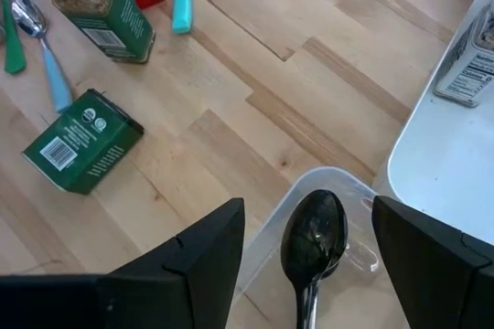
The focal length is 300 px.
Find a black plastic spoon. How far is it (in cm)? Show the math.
Position in the image: (314, 235)
Edge pixels: (281, 247), (335, 268)
Size in the image = √((335 − 281)² + (268 − 247)²) = 58 px
Actual size ≈ 4.1 cm
Depth = focal length × actual size ÷ size in the image = 300 × 4.1 ÷ 58 = 21.2 cm
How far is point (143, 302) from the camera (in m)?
0.04
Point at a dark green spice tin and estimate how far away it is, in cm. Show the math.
Position in the image: (82, 142)
Edge pixels: (49, 178), (120, 108)
Size in the image = √((120 − 49)² + (178 − 108)²) = 100 px
Actual size ≈ 8.2 cm
Depth = focal length × actual size ÷ size in the image = 300 × 8.2 ÷ 100 = 24.6 cm
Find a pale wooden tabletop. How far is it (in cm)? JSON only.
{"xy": [261, 119], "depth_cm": 28.9}
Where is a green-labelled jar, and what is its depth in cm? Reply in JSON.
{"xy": [104, 22], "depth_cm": 24.9}
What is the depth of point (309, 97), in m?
0.29
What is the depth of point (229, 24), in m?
0.32
